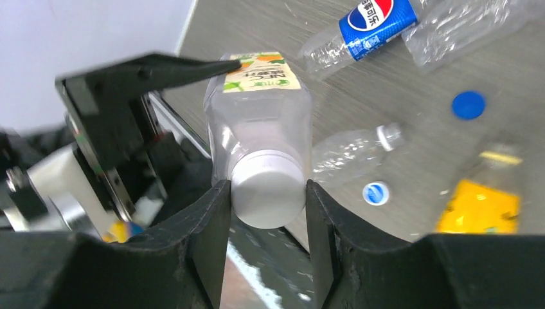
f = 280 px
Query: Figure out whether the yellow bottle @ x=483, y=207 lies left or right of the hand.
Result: right
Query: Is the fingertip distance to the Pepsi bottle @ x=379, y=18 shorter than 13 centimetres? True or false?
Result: false
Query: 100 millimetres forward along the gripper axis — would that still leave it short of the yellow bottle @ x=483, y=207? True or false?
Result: false
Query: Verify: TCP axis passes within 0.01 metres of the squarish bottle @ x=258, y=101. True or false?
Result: false
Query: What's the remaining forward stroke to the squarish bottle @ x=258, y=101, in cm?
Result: 4.6 centimetres
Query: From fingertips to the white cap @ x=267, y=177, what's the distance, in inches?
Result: 0.8 inches
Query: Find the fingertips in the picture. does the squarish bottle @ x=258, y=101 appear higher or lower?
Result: higher
